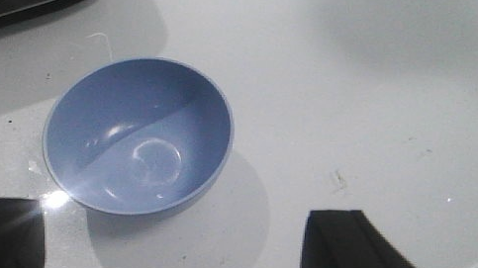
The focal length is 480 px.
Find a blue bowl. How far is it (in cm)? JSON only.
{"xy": [138, 135], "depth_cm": 39.5}
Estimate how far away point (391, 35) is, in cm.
44.8
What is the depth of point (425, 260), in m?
0.331
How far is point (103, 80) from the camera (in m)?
0.379
